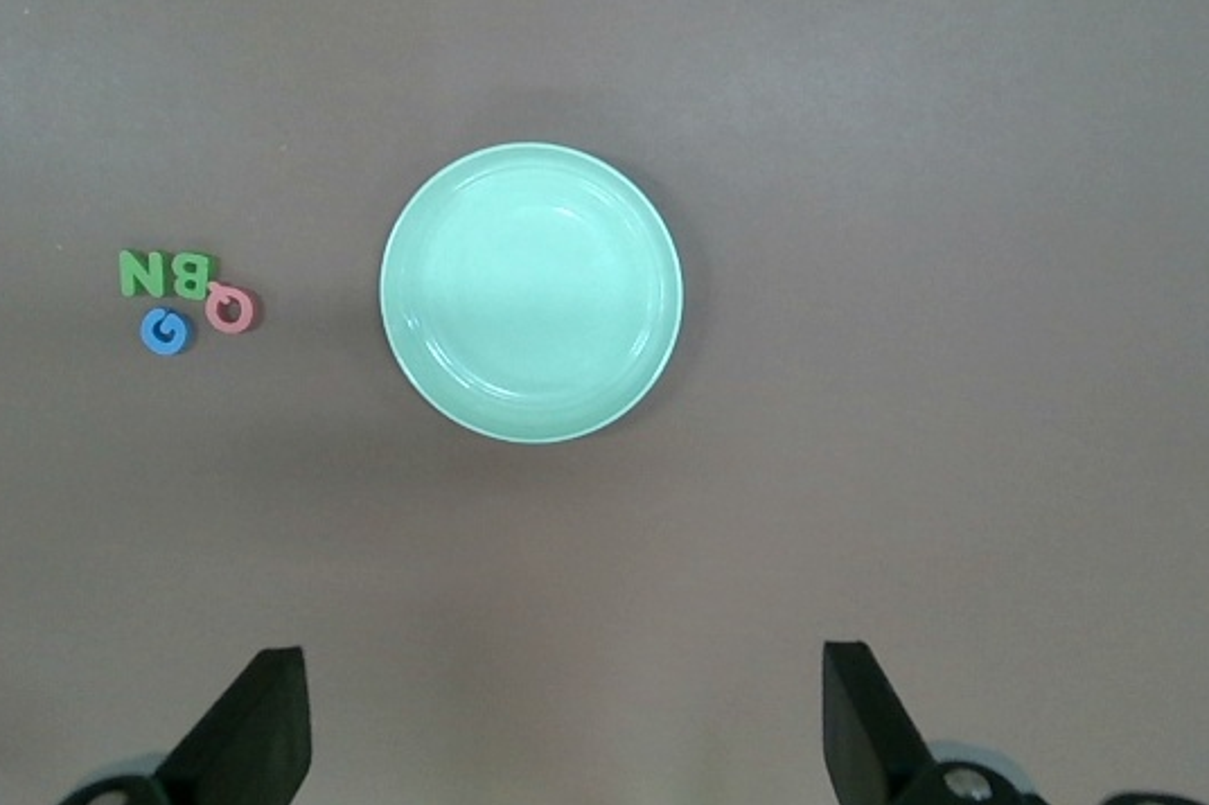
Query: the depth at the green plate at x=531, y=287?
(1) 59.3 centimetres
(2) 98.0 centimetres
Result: (1)
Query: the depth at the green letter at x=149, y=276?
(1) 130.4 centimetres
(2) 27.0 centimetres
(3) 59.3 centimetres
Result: (3)
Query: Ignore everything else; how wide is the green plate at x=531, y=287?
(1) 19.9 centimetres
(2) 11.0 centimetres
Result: (1)
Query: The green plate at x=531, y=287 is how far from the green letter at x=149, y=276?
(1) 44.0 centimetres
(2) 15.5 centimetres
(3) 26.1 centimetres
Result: (3)
